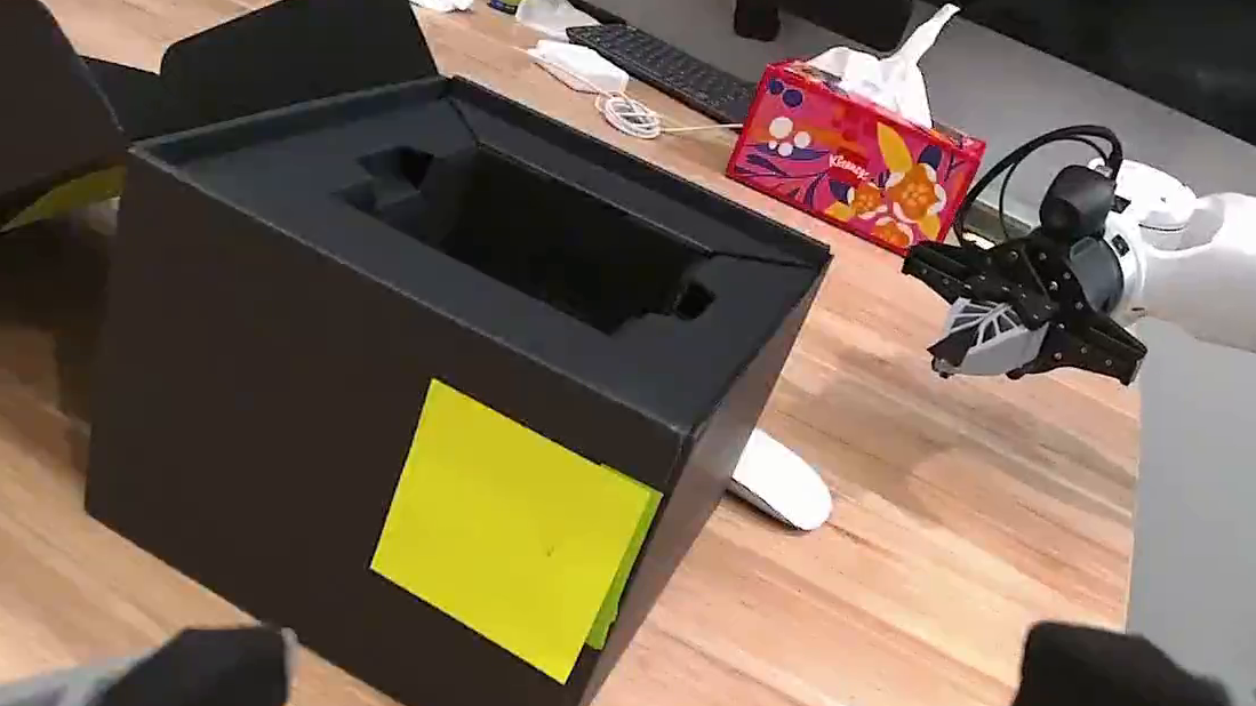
closest between the mouse located at (x=781, y=484) and the box located at (x=893, y=178)	mouse
the yellow sticky note located at (x=506, y=532) depth (centimeters)	35
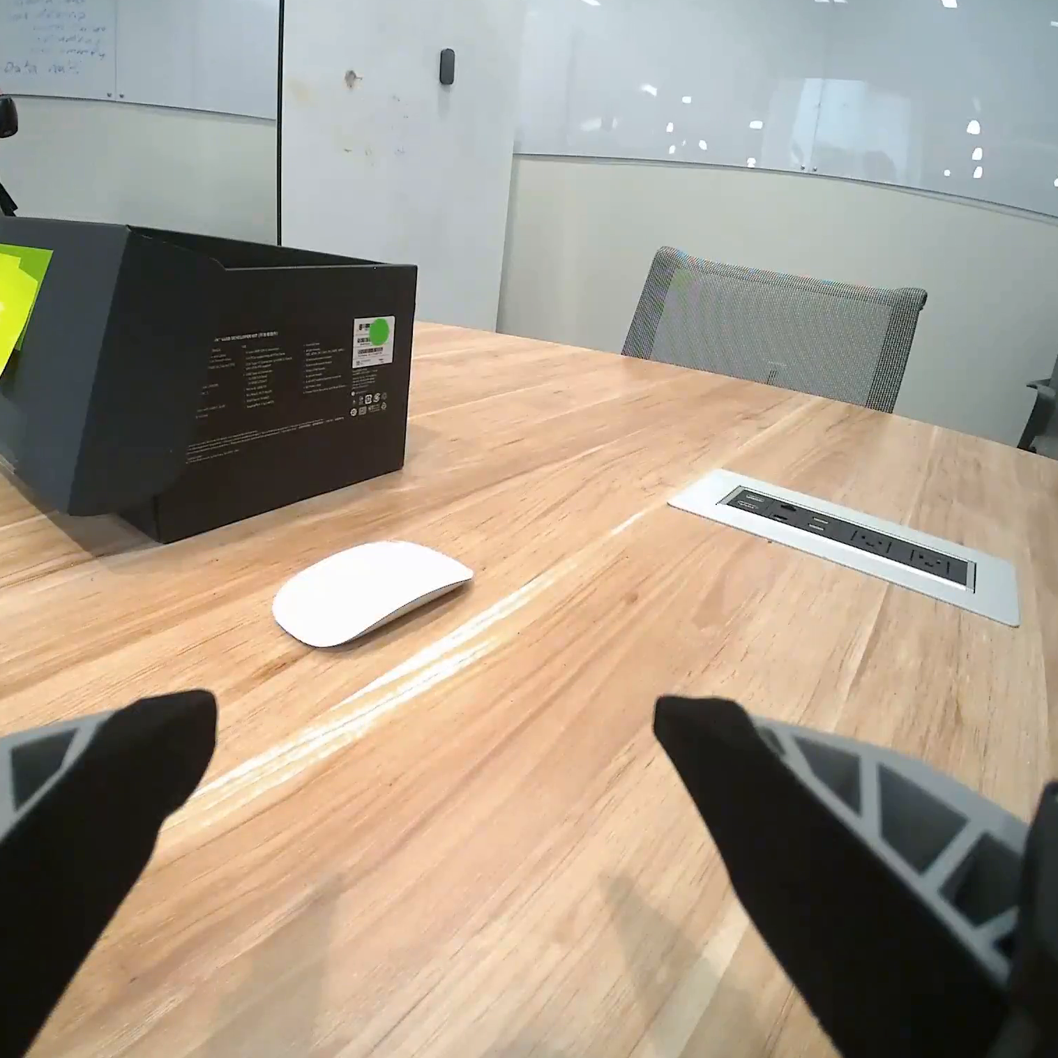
closest between the mouse located at (x=376, y=582) and the yellow-green sticky note located at (x=5, y=293)	mouse
the small white label located at (x=370, y=327) depth (centimeters)	47
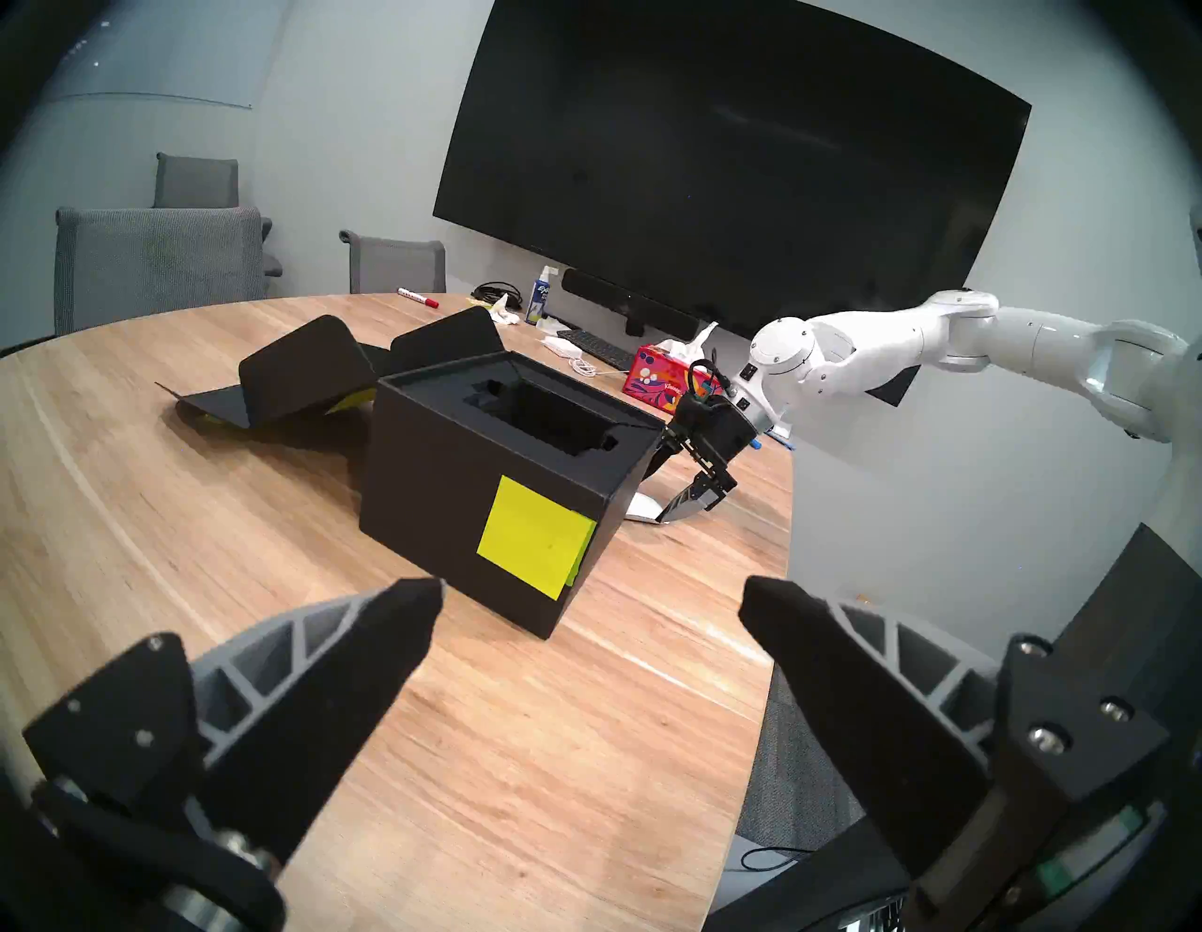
the yellow sticky note located at (x=536, y=539) depth (centimeters)	35
